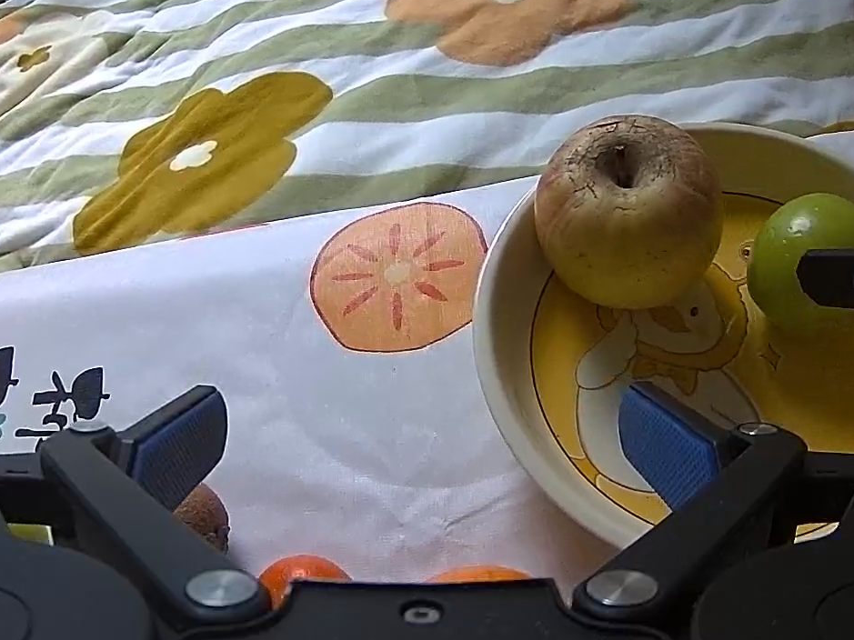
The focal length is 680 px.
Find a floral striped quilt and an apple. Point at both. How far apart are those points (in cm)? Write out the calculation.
Floral striped quilt: pixel (406, 37), depth ≈ 75.0 cm
Apple: pixel (627, 197), depth ≈ 22.5 cm
Difference across the image ≈ 23.3 cm
Depth difference = 75.0 - 22.5 = 52.5 cm
Total distance = √(difference across the image² + depth difference²) = √(23.3² + 52.5²) = 57.4 cm
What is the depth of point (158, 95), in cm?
79.4
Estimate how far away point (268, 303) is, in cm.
30.3
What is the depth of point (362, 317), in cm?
28.9
